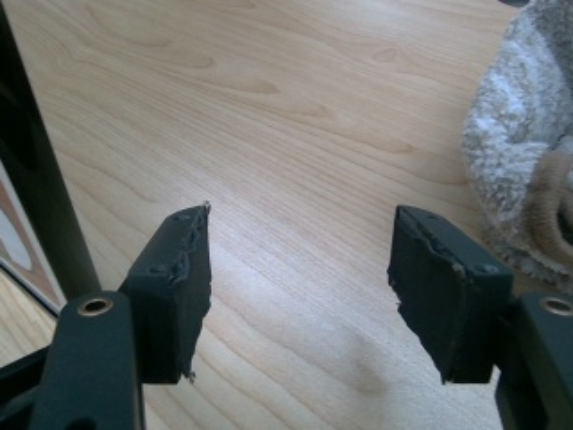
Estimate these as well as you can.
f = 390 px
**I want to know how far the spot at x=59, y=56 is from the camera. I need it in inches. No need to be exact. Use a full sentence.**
Measured from the camera, the spot at x=59, y=56 is 10 in away.

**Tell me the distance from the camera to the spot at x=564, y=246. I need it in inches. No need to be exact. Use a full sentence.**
In camera coordinates, the spot at x=564, y=246 has a depth of 4 in.

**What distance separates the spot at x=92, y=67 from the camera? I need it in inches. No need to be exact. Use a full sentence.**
The range from the camera to the spot at x=92, y=67 is 10 in.

